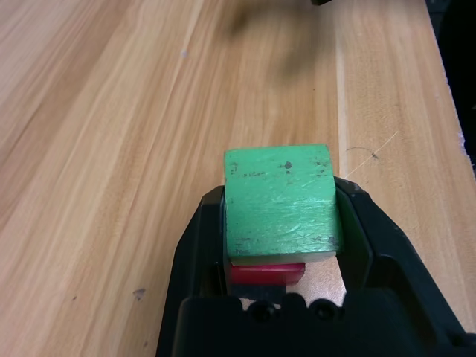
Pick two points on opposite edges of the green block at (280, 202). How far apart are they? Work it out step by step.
Real size ≈ 4.7 cm
Edge pixels: (278, 146), (284, 262)
Apparent size = √((284 - 278)² + (262 - 146)²) = 116 px
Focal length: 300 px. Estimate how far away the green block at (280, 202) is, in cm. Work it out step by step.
Distance from the camera = focal length × real size / apparent size = 300 × 4.7 / 116 = 12.2 cm
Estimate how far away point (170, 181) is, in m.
0.212
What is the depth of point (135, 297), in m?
0.173
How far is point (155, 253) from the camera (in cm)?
18.5
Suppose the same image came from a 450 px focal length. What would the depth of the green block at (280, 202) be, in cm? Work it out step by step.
Distance from the camera = focal length × real size / apparent size = 450 × 4.7 / 116 = 18.2 cm
